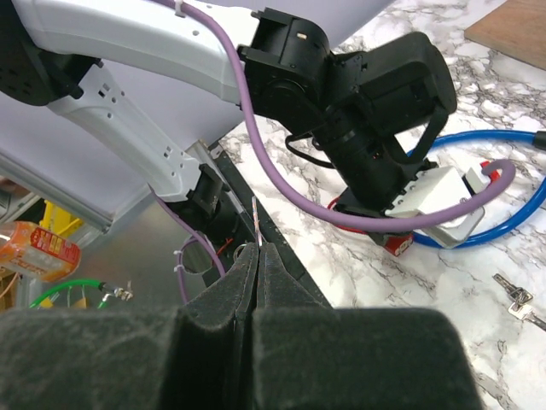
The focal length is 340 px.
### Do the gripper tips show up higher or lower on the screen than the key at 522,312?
Higher.

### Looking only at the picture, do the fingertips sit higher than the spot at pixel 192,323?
Yes.

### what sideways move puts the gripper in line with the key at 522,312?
Right by 10.6 in.

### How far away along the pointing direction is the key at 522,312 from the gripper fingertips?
2.3 in.

